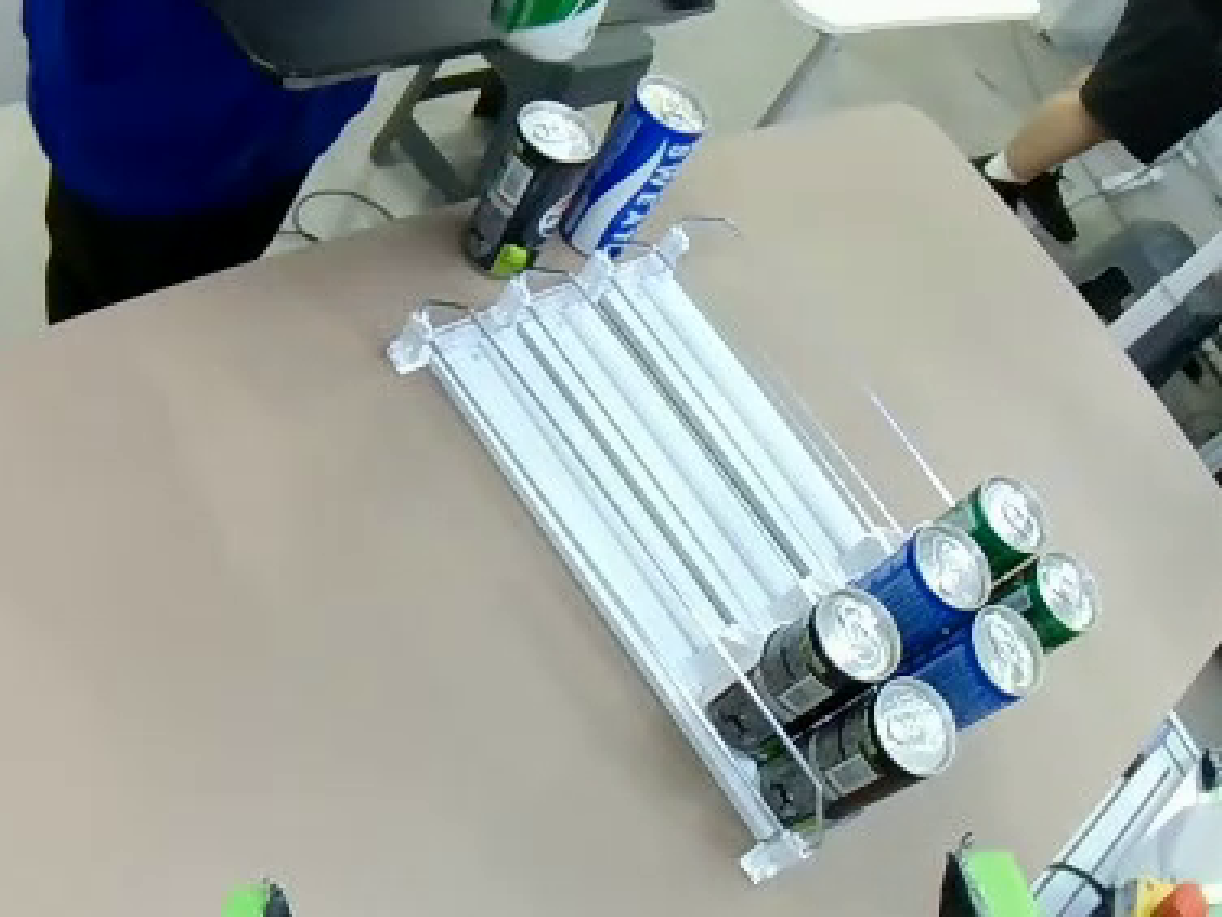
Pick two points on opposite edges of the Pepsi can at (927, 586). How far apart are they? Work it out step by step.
True size ≈ 5.2 cm
Edges: (896, 551), (961, 624)
Apparent size = √((961 - 896)² + (624 - 551)²) = 98 px
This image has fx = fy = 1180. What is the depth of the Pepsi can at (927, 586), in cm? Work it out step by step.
Depth = focal length × true size / apparent size = 1180 × 5.2 / 98 = 62.6 cm
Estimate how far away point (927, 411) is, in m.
0.869
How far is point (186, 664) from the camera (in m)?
0.566
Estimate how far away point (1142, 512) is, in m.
0.939
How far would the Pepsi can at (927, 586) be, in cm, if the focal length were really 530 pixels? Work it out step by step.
Depth = focal length × true size / apparent size = 530 × 5.2 / 98 = 28.1 cm
